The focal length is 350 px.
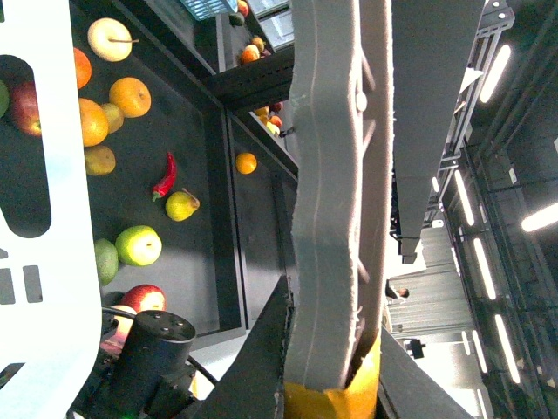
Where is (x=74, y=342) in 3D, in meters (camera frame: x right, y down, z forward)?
(-0.121, 0.077, 0.205)

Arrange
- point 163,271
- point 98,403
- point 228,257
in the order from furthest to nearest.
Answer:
point 228,257 > point 163,271 > point 98,403

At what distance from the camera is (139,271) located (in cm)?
68.9

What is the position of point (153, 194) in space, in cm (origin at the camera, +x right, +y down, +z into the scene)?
(-28.2, -4.2, 78.1)

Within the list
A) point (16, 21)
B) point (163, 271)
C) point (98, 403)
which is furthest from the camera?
point (163, 271)

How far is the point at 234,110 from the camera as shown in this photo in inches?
46.82

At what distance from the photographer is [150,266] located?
724mm

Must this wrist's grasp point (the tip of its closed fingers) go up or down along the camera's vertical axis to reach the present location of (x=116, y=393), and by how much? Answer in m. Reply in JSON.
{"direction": "down", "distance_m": 0.135}

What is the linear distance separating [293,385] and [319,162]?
40 mm

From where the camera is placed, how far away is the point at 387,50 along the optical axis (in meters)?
0.065

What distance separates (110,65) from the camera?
28.80 inches

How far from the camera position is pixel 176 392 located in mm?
311

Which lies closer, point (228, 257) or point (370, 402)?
point (370, 402)

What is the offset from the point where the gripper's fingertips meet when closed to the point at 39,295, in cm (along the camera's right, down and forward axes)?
(-15.1, 2.8, 10.3)

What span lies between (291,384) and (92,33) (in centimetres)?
79.7

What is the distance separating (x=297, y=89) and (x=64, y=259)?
215 mm

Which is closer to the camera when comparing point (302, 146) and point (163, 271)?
point (302, 146)

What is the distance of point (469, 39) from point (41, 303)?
47.1cm

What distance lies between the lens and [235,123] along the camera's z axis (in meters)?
1.213

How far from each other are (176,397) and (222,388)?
29.7cm

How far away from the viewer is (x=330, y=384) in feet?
0.195

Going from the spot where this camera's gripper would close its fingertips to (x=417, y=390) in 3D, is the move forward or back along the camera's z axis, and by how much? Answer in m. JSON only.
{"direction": "back", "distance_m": 0.040}

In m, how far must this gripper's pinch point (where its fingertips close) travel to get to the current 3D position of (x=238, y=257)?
0.902

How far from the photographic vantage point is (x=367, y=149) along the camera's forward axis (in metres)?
0.067

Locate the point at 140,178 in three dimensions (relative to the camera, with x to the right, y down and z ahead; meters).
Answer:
(-0.298, -0.074, 0.752)

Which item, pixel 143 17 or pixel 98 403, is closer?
pixel 98 403
